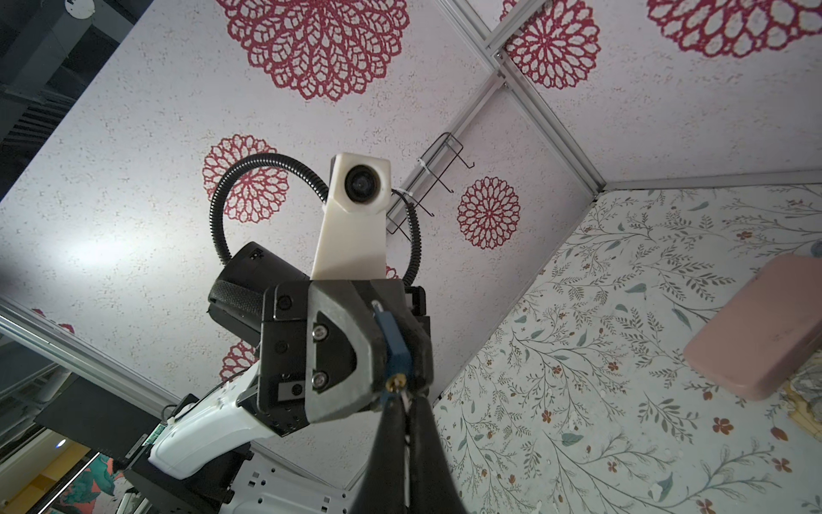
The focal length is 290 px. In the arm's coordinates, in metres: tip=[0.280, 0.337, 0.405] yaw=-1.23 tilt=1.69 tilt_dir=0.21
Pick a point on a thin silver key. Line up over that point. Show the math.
Thin silver key: pixel (404, 398)
Going straight down, the gripper lands: below the picture
Offset right in the picture ≈ 0.005 m
Offset up in the picture ≈ -0.002 m
Picture right, in the arm's axes = (cos(yaw), sin(yaw)) = (cos(-1.23), sin(-1.23)) = (0.334, -0.942)
Picture up, in the arm's axes = (-sin(yaw), cos(yaw)) = (0.942, 0.334)
Move = offset right × picture right + offset up × picture up = 0.005 × (0.334, -0.942) + (-0.002) × (0.942, 0.334) = (0.000, -0.005) m
Target = tip + move = (0.280, 0.337) + (0.000, -0.005) = (0.280, 0.332) m
Distance to move = √(0.000² + (-0.005)²) = 0.005 m
Lined up to begin with (within 0.02 m)? 0.005 < 0.02, so yes
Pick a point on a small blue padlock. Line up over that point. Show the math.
Small blue padlock: pixel (394, 343)
Going straight down, the gripper lands: below the picture
Offset right in the picture ≈ 0.008 m
Offset up in the picture ≈ 0.016 m
Picture right, in the arm's axes = (cos(yaw), sin(yaw)) = (cos(-1.23), sin(-1.23)) = (0.334, -0.942)
Picture up, in the arm's axes = (-sin(yaw), cos(yaw)) = (0.942, 0.334)
Move = offset right × picture right + offset up × picture up = 0.008 × (0.334, -0.942) + 0.016 × (0.942, 0.334) = (0.018, -0.002) m
Target = tip + move = (0.280, 0.337) + (0.018, -0.002) = (0.298, 0.335) m
Distance to move = √(0.018² + (-0.002)²) = 0.018 m
Lined up to begin with (within 0.02 m)? 0.018 < 0.02, so yes
